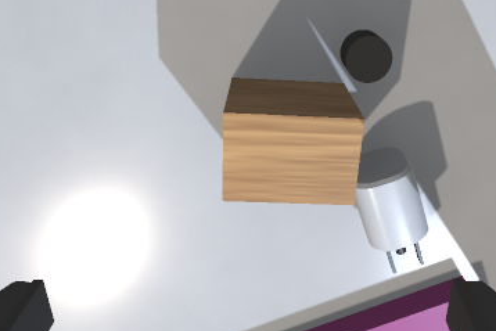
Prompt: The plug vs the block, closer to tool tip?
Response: the block

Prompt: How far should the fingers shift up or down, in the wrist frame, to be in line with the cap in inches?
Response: 1.4 in up

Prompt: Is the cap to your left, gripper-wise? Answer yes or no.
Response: no

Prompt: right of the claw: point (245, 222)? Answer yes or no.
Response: no

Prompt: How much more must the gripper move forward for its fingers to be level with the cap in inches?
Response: ~3.9 in

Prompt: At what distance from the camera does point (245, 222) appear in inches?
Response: ~9.6 in

